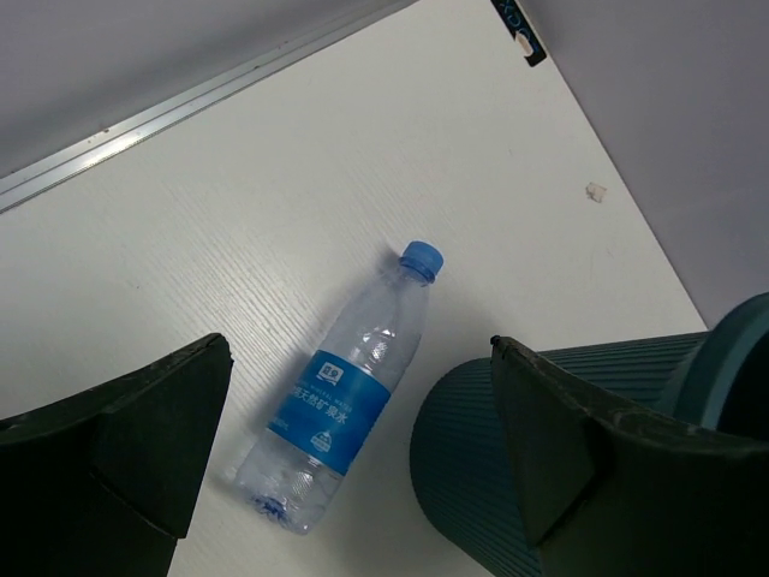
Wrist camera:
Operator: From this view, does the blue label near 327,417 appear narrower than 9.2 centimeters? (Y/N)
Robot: Y
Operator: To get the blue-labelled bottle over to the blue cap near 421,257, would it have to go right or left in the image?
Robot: right
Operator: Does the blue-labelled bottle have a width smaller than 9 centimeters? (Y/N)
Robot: Y
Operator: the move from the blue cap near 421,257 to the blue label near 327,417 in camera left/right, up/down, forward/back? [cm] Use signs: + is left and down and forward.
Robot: (7, 11, -6)
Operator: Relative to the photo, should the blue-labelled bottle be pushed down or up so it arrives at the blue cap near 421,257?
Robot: up
